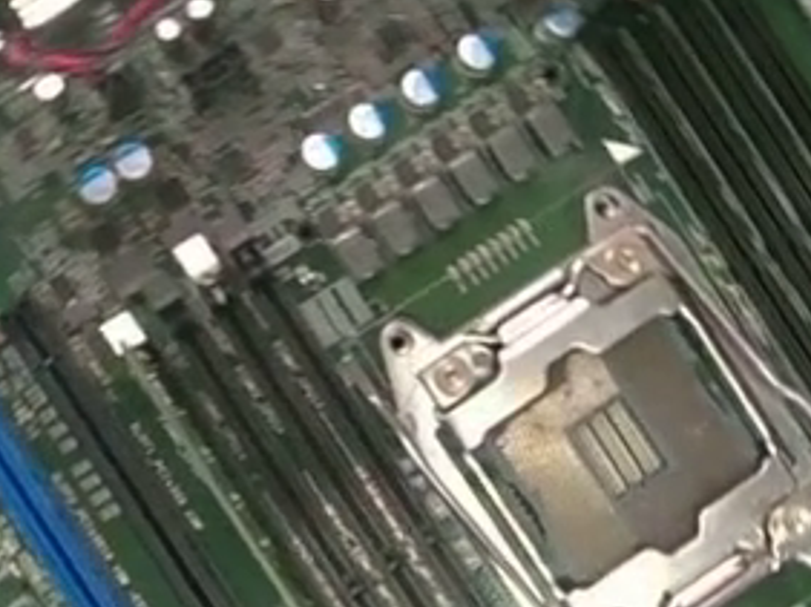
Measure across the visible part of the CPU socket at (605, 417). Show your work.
Physical size ~ 8.3 cm
Edges: (518, 295), (732, 595)
Size in the image = sqrt((732 - 518)**2 + (595 - 295)**2) = 369 px
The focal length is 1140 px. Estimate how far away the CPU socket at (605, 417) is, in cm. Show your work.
Distance = focal length * physical size / size in the image = 1140 * 8.3 / 369 = 25.6 cm
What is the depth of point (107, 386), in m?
0.257
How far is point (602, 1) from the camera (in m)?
0.242
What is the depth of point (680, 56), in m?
0.257
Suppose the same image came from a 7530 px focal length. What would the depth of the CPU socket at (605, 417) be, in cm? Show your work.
Distance = focal length * physical size / size in the image = 7530 * 8.3 / 369 = 169.4 cm
